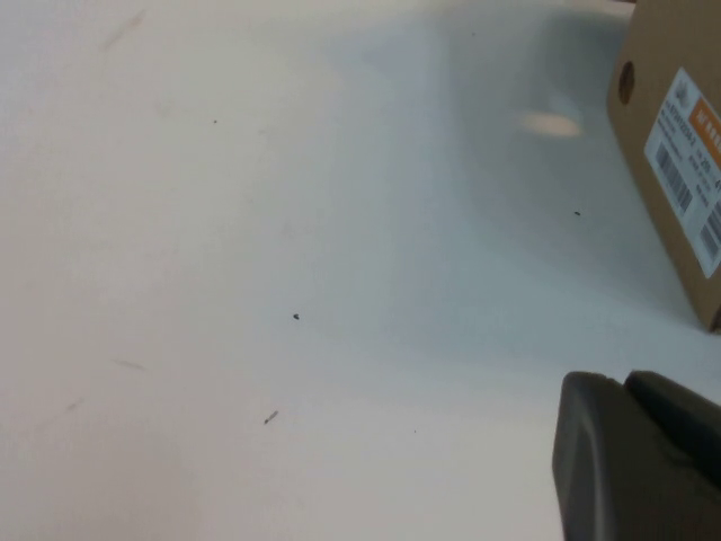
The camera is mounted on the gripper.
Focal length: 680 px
what's the real distance the bare white table at pixel column 282, row 225 to the surface at column 456, row 260
Tell me briefly. Answer: About 8.4 centimetres, straight-line.
Tell me how far into the scene the bare white table at pixel column 282, row 225 sits, measured from the camera. Tell me briefly. Answer: 32.3 centimetres, roughly.
What depth does the camera see the surface at column 477, row 500 at? Tell me briefly. Answer: 23.0 centimetres or so.
What's the camera's distance to the surface at column 522, row 136? Answer in a sentence. Answer: Its depth is about 41.5 centimetres.
is the surface at column 395, row 295 further away than 68 centimetres from cam
Answer yes or no. Answer: No
is the surface at column 183, row 183 behind the surface at column 50, row 343 depth-wise
Answer yes or no. Answer: Yes
I want to know how far the surface at column 646, row 69 is from the camera. Tell me briefly. Answer: Around 38.7 centimetres.
Along the viewing direction, how far away is the surface at column 456, row 260? Tell me briefly. Answer: About 32.1 centimetres from the camera.
